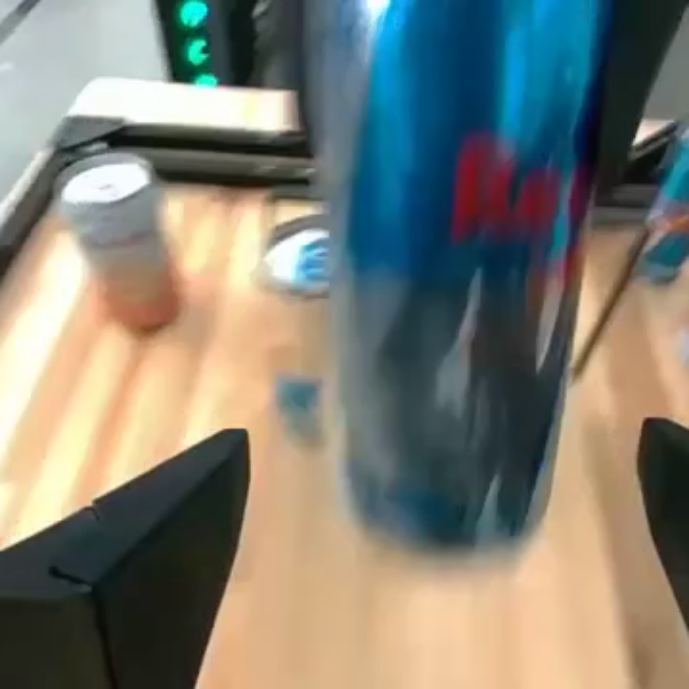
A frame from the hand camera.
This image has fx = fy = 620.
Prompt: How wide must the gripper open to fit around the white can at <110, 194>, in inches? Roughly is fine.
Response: roughly 2in

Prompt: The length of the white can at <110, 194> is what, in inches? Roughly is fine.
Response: roughly 5in

